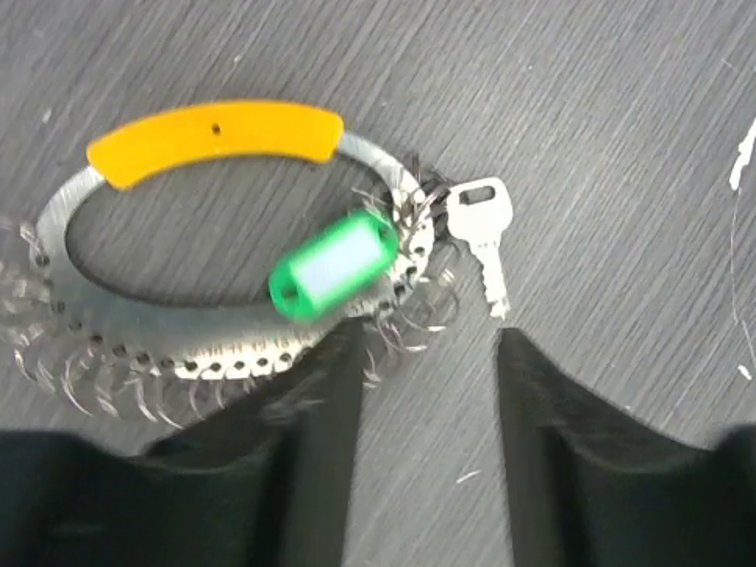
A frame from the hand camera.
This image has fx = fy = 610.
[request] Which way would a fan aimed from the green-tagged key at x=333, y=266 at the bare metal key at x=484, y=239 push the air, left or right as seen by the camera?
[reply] Right
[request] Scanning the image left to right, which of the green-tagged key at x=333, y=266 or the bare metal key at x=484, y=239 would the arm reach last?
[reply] The bare metal key
